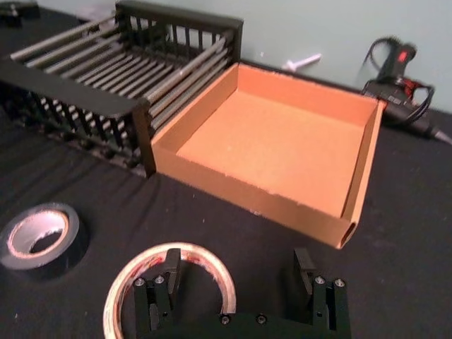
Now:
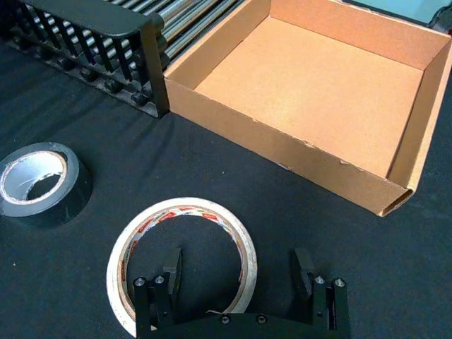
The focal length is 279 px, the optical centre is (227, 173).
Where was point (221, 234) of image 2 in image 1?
[203, 274]
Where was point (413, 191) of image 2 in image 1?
[356, 223]
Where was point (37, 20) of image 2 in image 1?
[43, 101]
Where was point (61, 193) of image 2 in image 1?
[63, 246]
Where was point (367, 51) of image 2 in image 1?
[318, 114]
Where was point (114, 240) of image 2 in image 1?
[109, 285]
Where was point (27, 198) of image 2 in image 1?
[31, 252]
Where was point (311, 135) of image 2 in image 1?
[275, 184]
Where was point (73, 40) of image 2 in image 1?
[74, 116]
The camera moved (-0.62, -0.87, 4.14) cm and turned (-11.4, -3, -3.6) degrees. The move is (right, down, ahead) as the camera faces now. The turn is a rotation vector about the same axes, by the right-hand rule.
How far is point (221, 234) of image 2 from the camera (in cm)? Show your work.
In image 1: (203, 274)
Lens distortion: small
Without the rotation = (203, 274) rotated by (11.4, 3, 3.6) degrees = (214, 213)
Shift in y = 213 - 234 = -21 px
Pixels from centre = 213 - 173 = 40 px
Depth = (focal length · move down - pixels from centre · move ahead) / shift = (279 · (-0.87) - 40 · 4.14) / (-21) = (-242.73 - 165.6) / (-21) = -408.33 / (-21) = 19.4 cm
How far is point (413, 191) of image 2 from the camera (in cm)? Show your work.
In image 1: (356, 223)
Lens distortion: small
Without the rotation = (356, 223) rotated by (11.4, 3, 3.6) degrees = (370, 176)
Shift in x = 370 - 413 = -43 px
Pixels from centre = 370 - 227 = 143 px
Depth = (focal length · move right - pixels from centre · move ahead) / shift = (279 · (-0.62) - 143 · 4.14) / (-43) = (-172.98 - 592.02) / (-43) = -765 / (-43) = 17.8 cm
